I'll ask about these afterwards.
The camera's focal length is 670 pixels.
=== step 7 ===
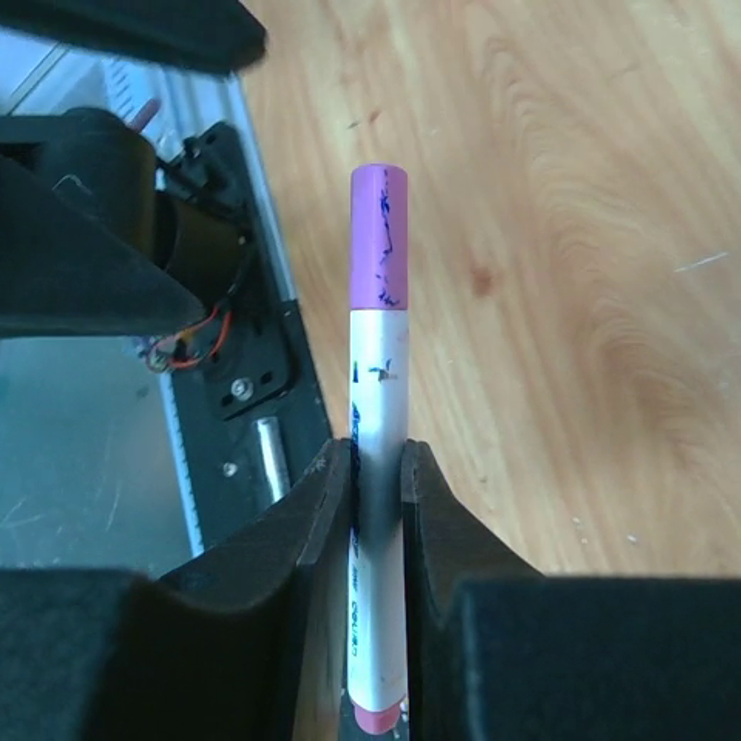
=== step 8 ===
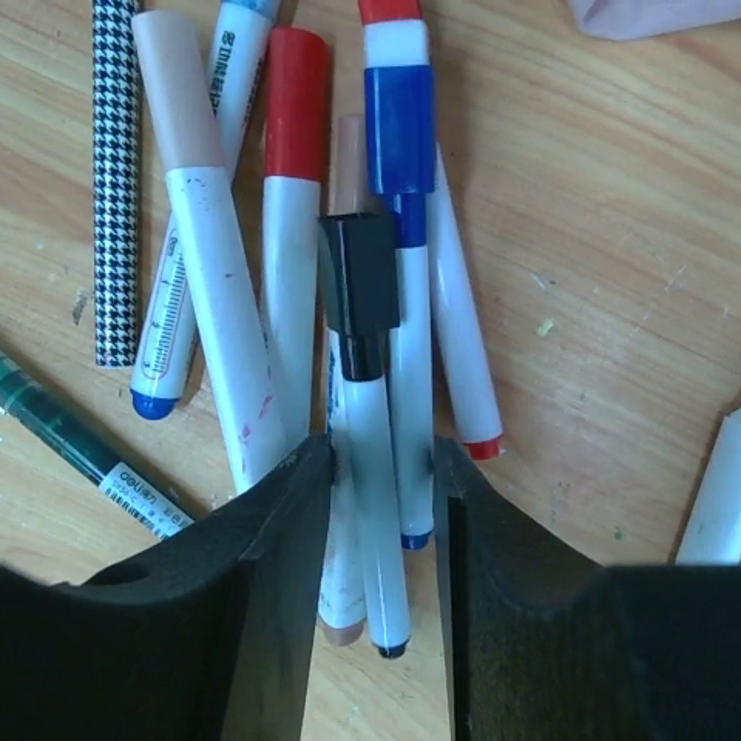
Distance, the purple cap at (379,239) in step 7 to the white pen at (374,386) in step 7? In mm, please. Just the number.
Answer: 30
